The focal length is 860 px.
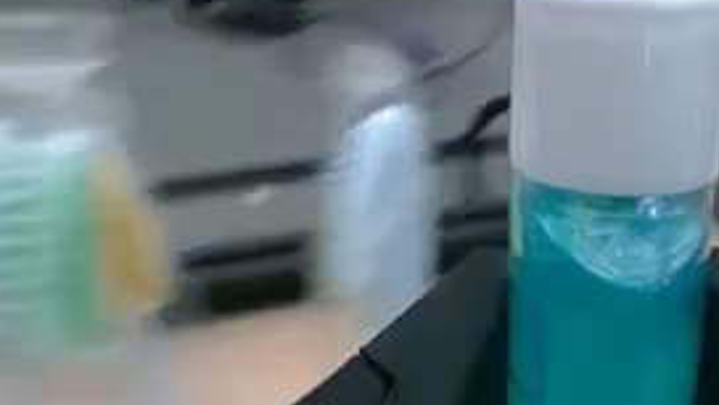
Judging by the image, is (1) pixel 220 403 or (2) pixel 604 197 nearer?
(2) pixel 604 197

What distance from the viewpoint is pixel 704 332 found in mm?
93

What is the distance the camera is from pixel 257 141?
1865mm

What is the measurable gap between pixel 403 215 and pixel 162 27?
221.5 centimetres

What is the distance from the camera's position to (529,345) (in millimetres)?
88

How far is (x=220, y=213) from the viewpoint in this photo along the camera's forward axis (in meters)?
1.69

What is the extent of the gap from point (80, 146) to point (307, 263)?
212 millimetres

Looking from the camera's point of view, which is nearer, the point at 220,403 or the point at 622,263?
the point at 622,263

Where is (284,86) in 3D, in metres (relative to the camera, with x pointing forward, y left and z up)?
(2.031, 0.166, 0.271)

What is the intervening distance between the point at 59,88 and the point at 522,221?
0.206 ft

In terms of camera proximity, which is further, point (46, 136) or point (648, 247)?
point (46, 136)

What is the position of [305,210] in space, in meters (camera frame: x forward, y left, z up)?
(1.694, 0.096, -0.013)

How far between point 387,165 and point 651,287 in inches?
2.10

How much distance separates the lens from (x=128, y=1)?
235.0 centimetres

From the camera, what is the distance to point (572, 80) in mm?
79

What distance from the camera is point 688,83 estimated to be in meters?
0.08

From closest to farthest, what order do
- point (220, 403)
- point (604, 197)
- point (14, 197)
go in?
point (604, 197) → point (14, 197) → point (220, 403)

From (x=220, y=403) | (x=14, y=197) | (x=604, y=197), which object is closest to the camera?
(x=604, y=197)

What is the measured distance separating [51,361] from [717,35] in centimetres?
9.3

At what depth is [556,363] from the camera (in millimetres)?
86

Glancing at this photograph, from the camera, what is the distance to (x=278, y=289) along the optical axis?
0.32 m

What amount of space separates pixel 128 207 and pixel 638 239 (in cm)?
7.2

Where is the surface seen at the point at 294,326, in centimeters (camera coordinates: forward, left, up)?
(32.0, 2.1, -4.4)
